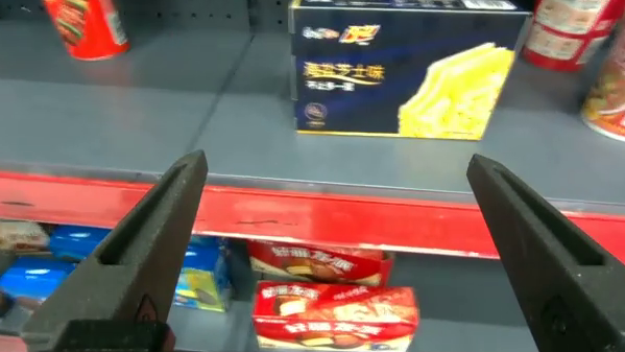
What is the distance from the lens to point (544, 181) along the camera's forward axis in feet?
0.868

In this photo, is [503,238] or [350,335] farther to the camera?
[350,335]

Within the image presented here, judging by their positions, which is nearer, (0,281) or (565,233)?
(565,233)

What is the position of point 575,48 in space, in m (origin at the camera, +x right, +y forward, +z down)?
(0.299, 0.378, -0.145)

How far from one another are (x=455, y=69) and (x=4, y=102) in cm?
42.8

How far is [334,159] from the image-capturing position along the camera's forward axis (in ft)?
0.945

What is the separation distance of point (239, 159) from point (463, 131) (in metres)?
0.197

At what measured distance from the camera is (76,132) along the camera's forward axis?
31.0 centimetres

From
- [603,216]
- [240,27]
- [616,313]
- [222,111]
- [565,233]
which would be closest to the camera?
[616,313]

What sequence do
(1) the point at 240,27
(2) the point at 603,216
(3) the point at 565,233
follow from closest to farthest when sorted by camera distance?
(3) the point at 565,233 < (2) the point at 603,216 < (1) the point at 240,27

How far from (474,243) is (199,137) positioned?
24.8 cm

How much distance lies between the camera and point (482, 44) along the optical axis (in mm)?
250

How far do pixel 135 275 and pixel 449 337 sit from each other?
0.621 metres

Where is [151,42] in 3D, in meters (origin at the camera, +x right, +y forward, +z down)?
(-0.211, 0.445, -0.176)

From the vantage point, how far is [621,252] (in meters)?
0.257

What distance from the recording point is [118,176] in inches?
10.83

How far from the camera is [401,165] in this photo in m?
0.281

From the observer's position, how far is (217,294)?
0.561m

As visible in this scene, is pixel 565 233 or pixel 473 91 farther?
pixel 473 91

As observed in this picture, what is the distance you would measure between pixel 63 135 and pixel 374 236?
28.9 cm

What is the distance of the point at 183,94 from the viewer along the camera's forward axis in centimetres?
35.8

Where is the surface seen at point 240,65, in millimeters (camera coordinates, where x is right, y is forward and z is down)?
(-86, 406, -133)

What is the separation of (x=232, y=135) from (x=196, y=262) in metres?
0.297
